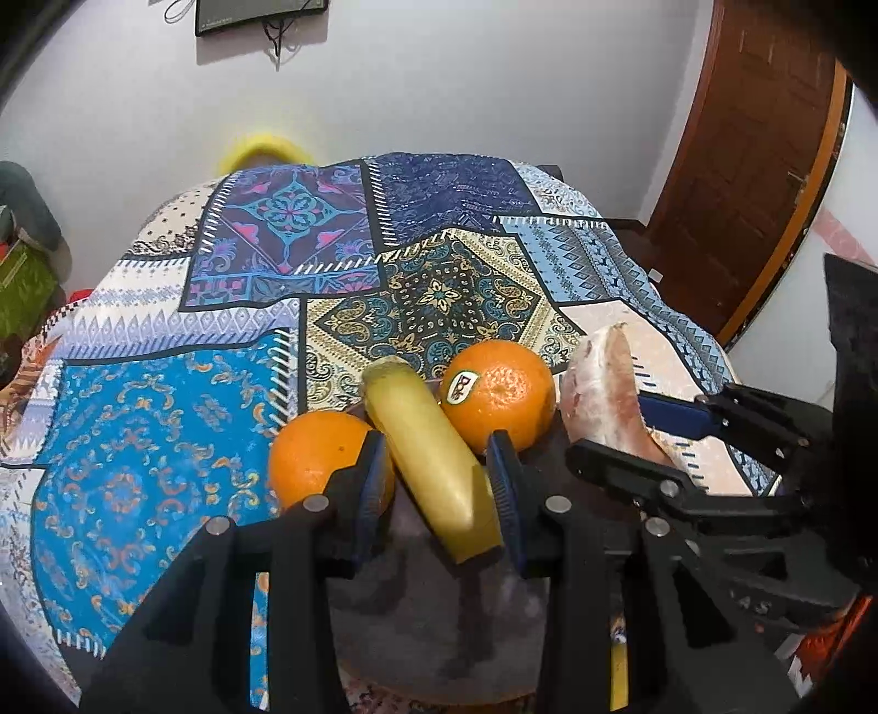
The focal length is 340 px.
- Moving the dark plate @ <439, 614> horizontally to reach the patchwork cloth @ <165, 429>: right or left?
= left
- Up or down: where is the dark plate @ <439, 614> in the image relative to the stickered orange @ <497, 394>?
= down
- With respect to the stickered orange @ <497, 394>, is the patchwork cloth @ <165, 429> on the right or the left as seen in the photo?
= left
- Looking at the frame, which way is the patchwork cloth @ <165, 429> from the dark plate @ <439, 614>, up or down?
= up
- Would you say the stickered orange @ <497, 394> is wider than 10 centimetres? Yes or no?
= no
